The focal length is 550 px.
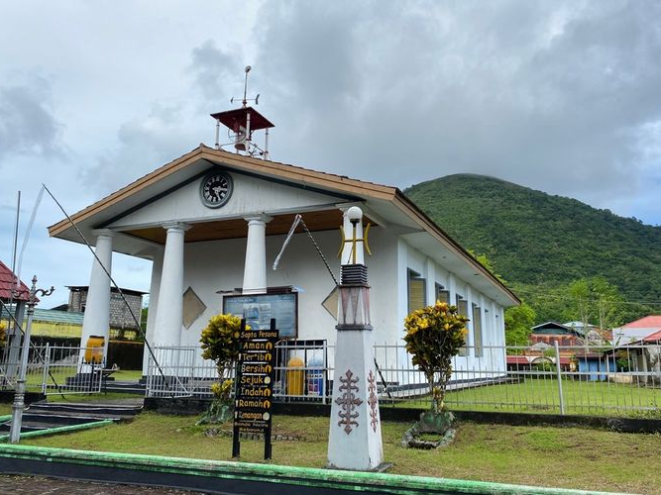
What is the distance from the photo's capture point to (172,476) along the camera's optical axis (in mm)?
6449

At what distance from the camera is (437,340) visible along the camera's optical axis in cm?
885

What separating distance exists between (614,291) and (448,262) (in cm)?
4067

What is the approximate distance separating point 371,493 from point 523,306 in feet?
152

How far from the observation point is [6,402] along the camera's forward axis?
13.3 meters

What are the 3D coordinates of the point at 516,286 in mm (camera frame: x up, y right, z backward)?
(-4300, 20468, -59889)

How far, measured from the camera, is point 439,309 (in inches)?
351

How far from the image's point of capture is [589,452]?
292 inches

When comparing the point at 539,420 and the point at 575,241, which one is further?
the point at 575,241

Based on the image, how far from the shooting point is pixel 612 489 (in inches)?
225

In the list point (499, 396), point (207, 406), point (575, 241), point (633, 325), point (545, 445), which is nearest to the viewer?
point (545, 445)

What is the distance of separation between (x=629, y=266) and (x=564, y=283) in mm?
8517

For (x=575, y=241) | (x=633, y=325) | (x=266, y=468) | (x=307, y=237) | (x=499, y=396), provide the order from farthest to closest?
(x=575, y=241)
(x=633, y=325)
(x=307, y=237)
(x=499, y=396)
(x=266, y=468)

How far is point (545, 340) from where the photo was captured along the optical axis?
58847mm

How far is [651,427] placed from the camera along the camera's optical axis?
26.4 feet

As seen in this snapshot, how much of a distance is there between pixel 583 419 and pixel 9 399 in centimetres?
1264

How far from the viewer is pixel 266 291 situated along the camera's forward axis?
525 inches

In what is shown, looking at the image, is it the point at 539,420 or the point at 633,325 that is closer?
the point at 539,420

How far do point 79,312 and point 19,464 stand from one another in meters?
29.6

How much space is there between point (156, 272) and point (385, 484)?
14294 mm

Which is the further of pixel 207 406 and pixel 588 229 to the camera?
pixel 588 229

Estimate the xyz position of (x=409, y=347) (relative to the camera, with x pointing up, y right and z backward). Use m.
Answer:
(-1.67, 1.32, -9.09)

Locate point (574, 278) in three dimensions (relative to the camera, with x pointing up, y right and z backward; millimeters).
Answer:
(-3502, 27349, -60990)
